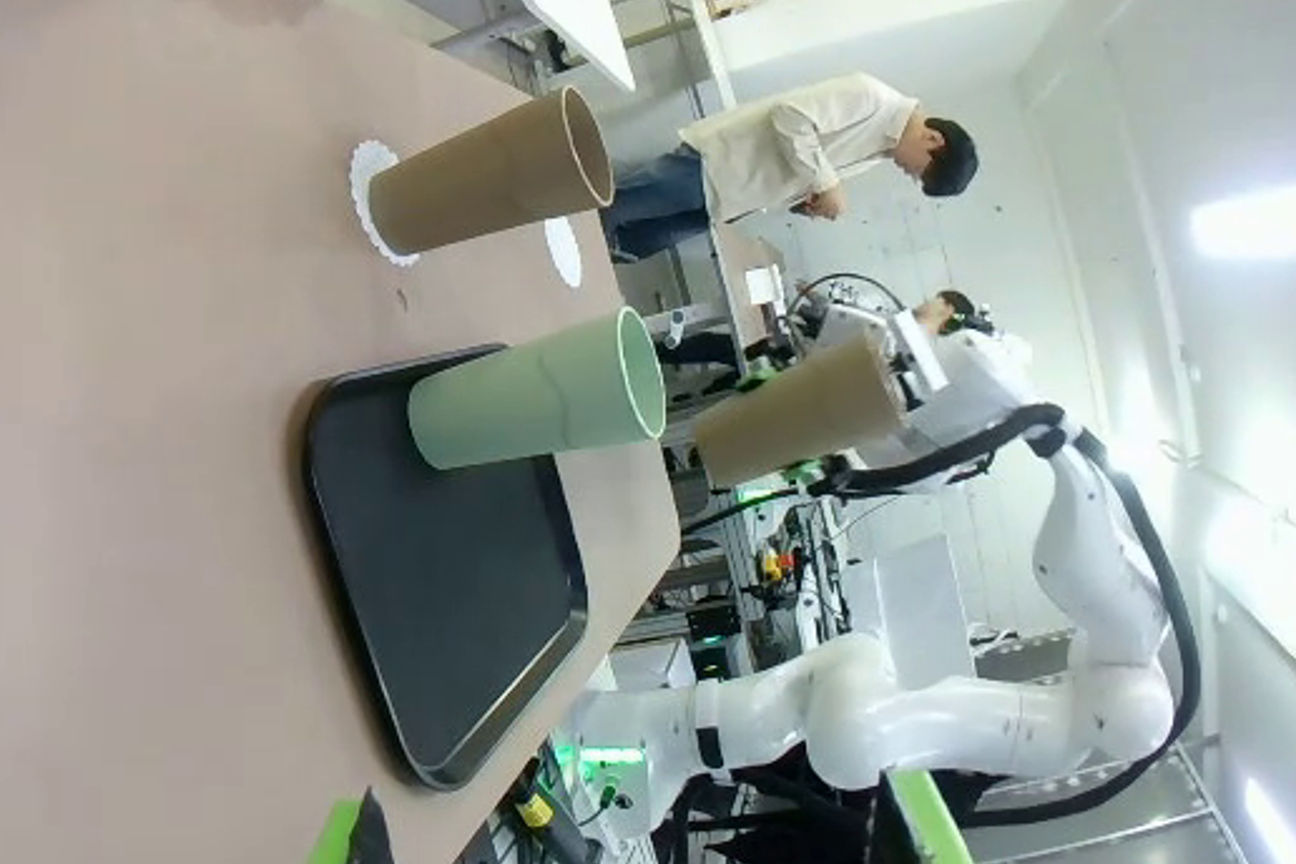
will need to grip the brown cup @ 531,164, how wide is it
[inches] Just about 2.8 inches.
